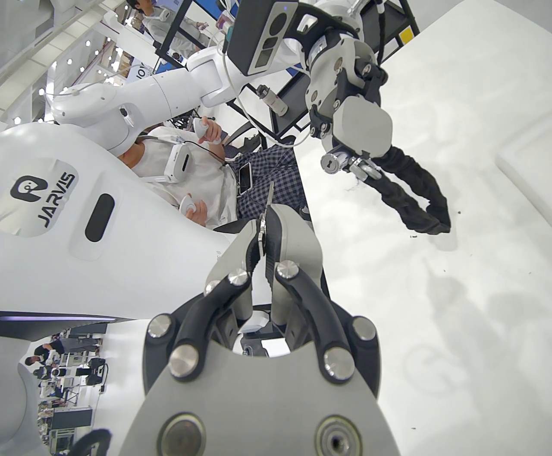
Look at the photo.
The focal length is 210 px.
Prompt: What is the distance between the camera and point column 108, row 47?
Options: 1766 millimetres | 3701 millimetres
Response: 3701 millimetres

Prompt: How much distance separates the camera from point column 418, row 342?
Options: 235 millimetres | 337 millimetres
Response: 337 millimetres

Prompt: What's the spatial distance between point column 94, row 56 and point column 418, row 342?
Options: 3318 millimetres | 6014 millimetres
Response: 6014 millimetres

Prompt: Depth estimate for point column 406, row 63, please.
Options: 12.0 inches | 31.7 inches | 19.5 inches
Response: 19.5 inches

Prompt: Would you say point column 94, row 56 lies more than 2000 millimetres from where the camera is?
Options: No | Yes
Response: Yes

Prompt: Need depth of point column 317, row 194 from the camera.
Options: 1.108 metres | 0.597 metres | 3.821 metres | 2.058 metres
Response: 0.597 metres

